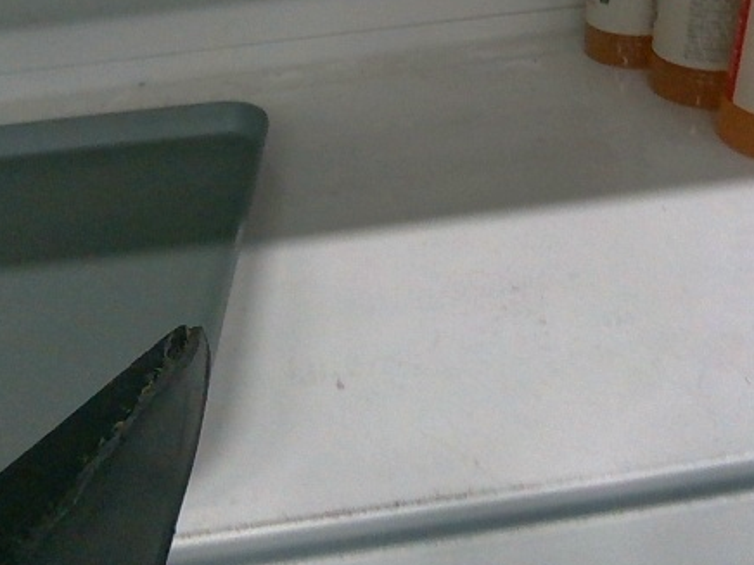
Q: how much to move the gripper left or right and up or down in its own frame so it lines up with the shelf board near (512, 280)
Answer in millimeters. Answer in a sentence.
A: It's 25 millimeters right and 99 millimeters down in the gripper's frame.
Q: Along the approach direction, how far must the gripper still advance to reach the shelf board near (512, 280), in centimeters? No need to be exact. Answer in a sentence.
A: Counting only the direction the gripper points, the shelf board near (512, 280) is ahead of the jaw tips by 14 centimeters.
